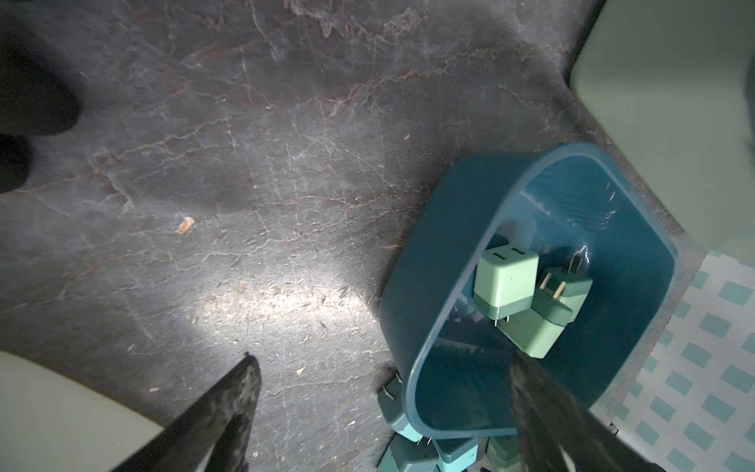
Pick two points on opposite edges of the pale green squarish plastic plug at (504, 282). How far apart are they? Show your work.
Actual size: about 5.4 cm
Edges: (499, 319), (510, 245)
Apparent size = sqrt((510 - 499)^2 + (319 - 245)^2) = 75 px
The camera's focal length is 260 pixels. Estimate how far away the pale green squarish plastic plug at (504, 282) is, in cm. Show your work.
Depth = focal length * actual size / apparent size = 260 * 5.4 / 75 = 18.7 cm
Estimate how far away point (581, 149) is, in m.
0.117
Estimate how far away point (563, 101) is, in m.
0.192
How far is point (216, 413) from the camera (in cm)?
7.4
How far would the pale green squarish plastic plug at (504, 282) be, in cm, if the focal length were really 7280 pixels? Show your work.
Depth = focal length * actual size / apparent size = 7280 * 5.4 / 75 = 524.2 cm
